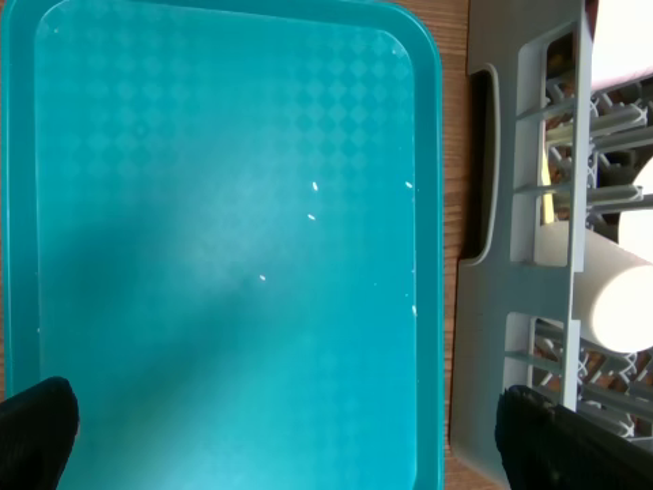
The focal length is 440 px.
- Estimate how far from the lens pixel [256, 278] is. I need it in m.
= 0.315
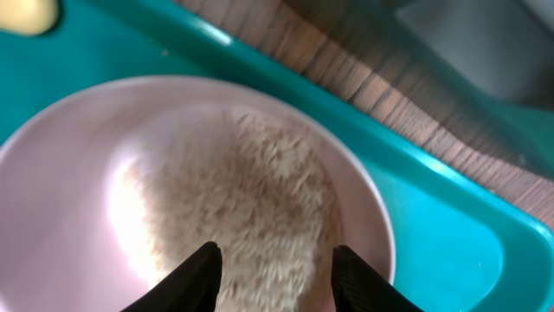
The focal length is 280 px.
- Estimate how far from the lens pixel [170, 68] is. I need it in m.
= 0.106
